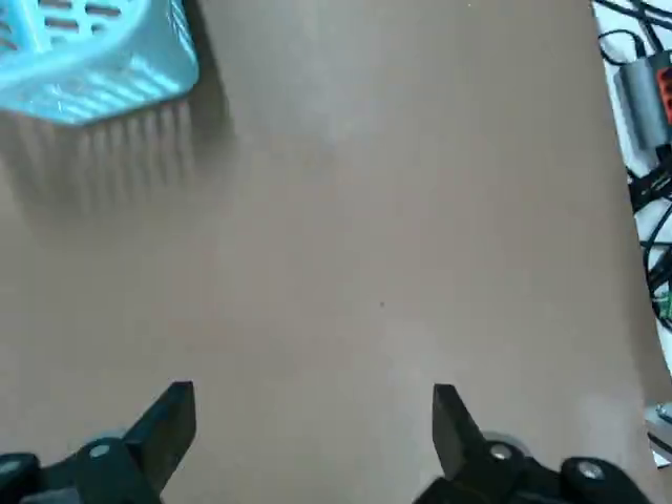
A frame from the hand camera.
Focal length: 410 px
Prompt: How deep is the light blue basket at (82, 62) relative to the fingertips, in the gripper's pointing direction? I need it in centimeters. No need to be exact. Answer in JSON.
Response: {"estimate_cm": 12}

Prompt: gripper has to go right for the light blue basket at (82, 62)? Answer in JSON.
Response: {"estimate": false}

